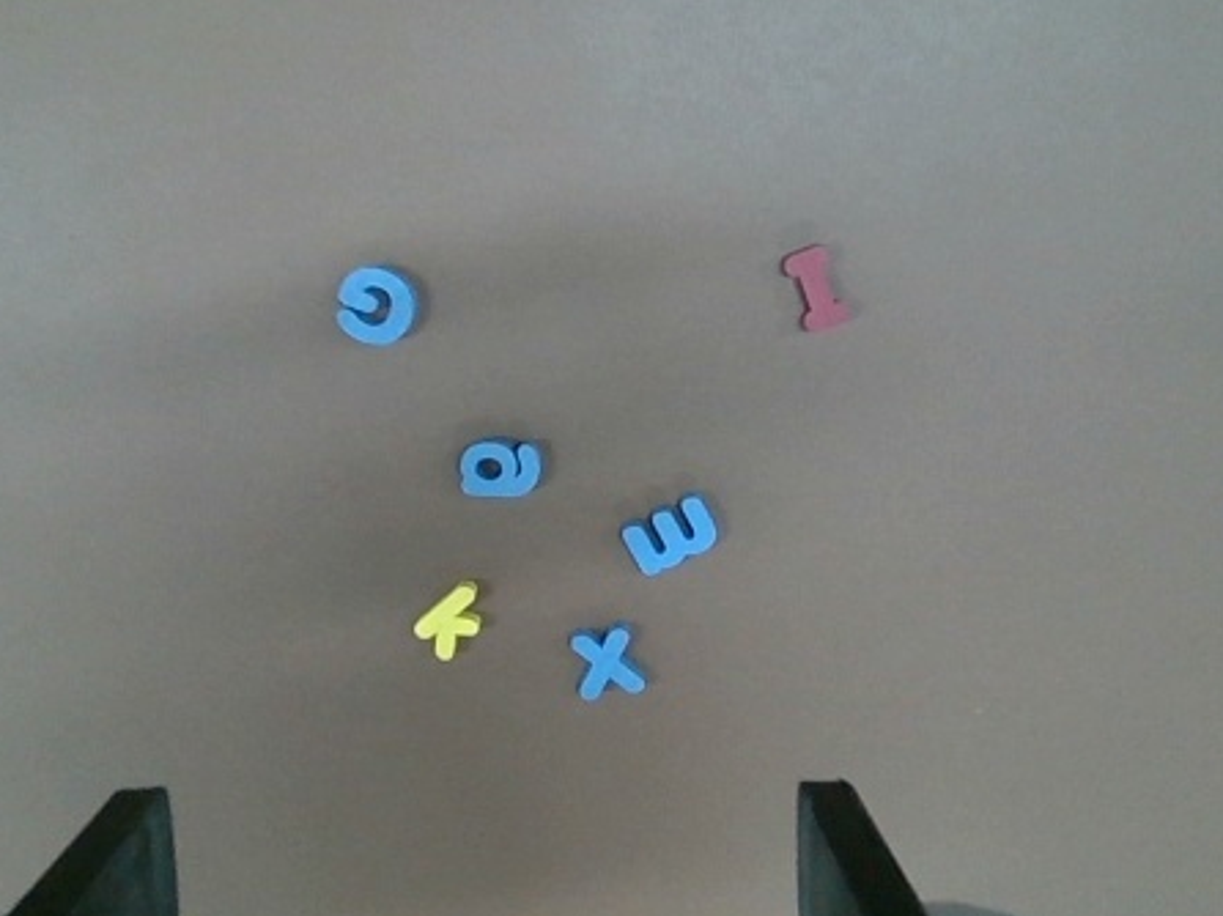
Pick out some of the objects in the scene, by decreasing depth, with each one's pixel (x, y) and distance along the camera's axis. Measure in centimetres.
- blue letter: [607, 654], 46.7 cm
- blue letter: [489, 467], 45.5 cm
- blue letter: [675, 536], 44.9 cm
- blue letter: [379, 308], 43.9 cm
- pink number: [810, 270], 41.5 cm

